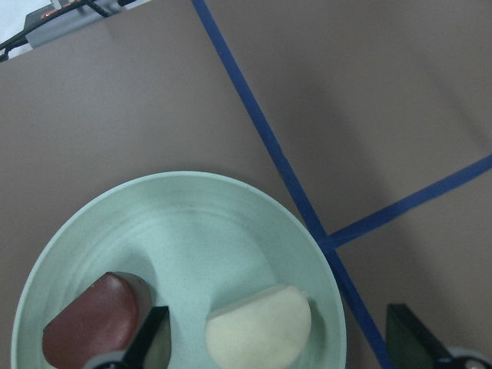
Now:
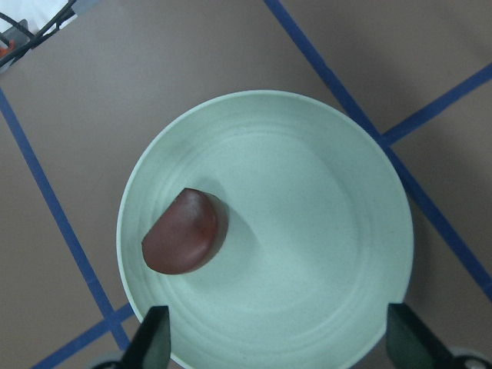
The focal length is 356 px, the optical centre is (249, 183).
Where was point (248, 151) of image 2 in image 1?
[188, 232]
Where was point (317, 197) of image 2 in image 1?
[253, 294]
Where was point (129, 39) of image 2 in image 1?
[80, 87]
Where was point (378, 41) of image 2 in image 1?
[336, 139]
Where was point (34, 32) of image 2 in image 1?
out of view
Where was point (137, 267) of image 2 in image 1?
[35, 354]
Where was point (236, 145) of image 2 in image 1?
[175, 224]
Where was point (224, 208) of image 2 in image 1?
[149, 295]
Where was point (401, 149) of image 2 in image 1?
[346, 253]
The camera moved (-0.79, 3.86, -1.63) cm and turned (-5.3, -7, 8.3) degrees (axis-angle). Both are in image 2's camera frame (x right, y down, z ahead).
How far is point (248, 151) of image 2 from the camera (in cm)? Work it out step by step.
Same point in image 1: (188, 232)
Lens distortion: small
Corrected for the turn = (188, 232) rotated by (5.3, 7, -8.3) degrees = (237, 203)
Disparity in y = 203 − 151 = 52 px
Pixels from centre = 203 − 183 = 20 px
Depth = (focal length × move down − pixels from centre × move ahead) / disparity = (356 × 3.86 − 20 × (-1.63)) / 52 = (1374.16 − (-32.6)) / 52 = 1406.76 / 52 = 27.1 cm
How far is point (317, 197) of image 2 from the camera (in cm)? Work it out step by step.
Same point in image 1: (253, 294)
Lens distortion: small
Corrected for the turn = (253, 294) rotated by (5.3, 7, -8.3) degrees = (310, 255)
Disparity in y = 255 − 197 = 58 px
Pixels from centre = 255 − 183 = 72 px
Depth = (focal length × move down − pixels from centre × move ahead) / disparity = (356 × 3.86 − 72 × (-1.63)) / 58 = (1374.16 − (-117.36)) / 58 = 1491.52 / 58 = 25.7 cm
